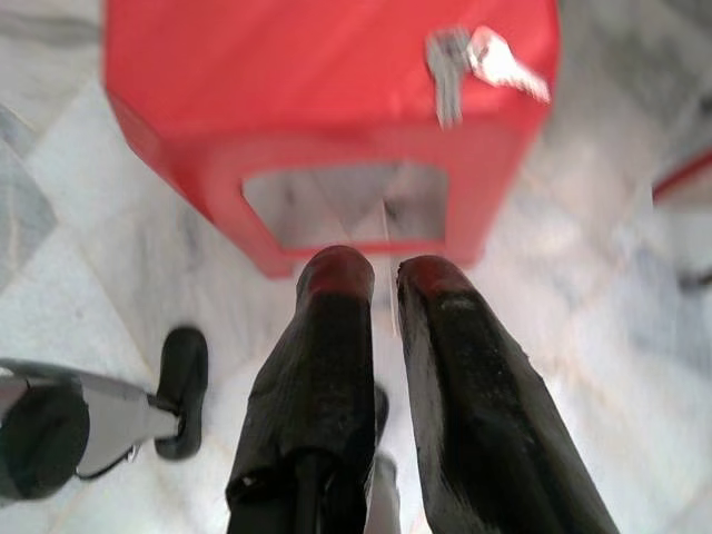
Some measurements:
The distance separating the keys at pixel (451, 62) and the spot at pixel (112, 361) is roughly 67 cm.
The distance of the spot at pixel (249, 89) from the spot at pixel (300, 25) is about 5 cm.
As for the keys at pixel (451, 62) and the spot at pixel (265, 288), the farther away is the spot at pixel (265, 288).
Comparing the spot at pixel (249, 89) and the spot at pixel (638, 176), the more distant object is the spot at pixel (638, 176).
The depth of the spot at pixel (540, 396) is 6 cm.
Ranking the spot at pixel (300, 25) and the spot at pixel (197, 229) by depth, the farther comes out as the spot at pixel (197, 229).
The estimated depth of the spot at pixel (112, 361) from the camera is 70 cm.
